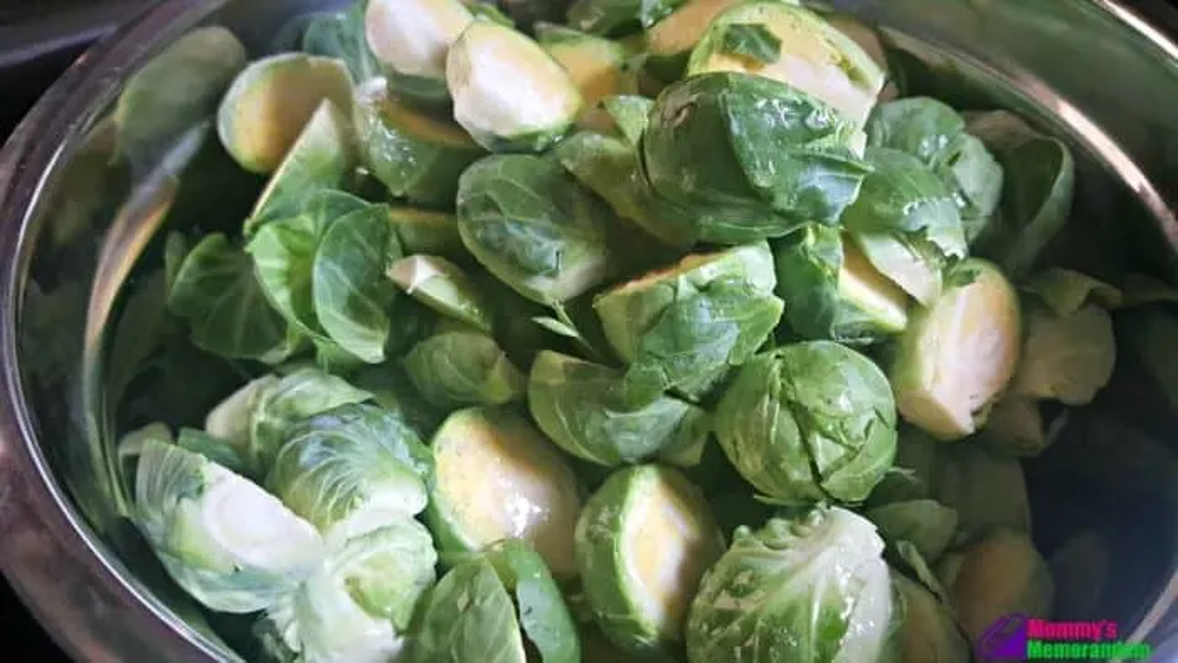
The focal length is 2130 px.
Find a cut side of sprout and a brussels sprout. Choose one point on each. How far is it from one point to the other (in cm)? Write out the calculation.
Cut side of sprout: at (960, 352), depth ≈ 41.3 cm
Brussels sprout: at (749, 157), depth ≈ 37.4 cm
Offset across the image ≈ 5.6 cm
Depth offset = 41.3 − 37.4 = 3.9 cm
Total distance = √(offset across the image² + depth offset²) = √(5.6² + 3.9²) = 6.8 cm
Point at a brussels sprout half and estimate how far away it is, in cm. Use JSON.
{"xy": [645, 556], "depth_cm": 38.7}
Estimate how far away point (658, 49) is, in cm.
44.8
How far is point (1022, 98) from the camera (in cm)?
46.0
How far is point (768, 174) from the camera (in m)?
0.38
